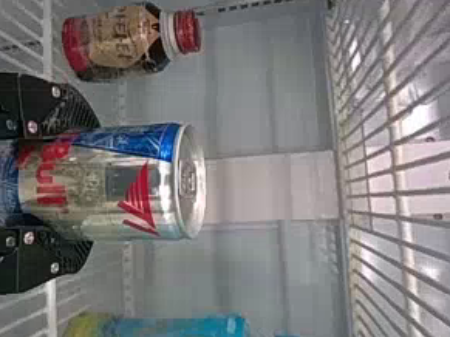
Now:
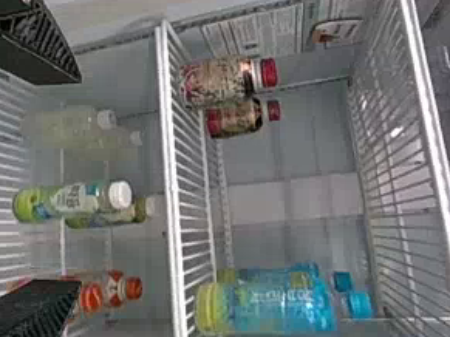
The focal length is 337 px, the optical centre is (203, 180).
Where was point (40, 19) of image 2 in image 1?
moved
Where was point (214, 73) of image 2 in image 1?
out of view
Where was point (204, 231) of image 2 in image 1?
hidden
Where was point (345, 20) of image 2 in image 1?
out of view
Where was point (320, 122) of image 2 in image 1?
[282, 68]
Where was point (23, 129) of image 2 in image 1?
out of view
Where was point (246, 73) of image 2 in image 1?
out of view
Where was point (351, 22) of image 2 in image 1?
out of view
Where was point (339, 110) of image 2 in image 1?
[312, 49]
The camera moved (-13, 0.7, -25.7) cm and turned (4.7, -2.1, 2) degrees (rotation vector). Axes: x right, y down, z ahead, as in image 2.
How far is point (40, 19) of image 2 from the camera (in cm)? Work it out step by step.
Same point in image 1: it moved, so can't triangulate
Estimated depth ~ 13.0 cm
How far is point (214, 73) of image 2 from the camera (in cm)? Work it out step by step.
Same point in image 1: out of view, so can't triangulate
Estimated depth ~ 43.3 cm
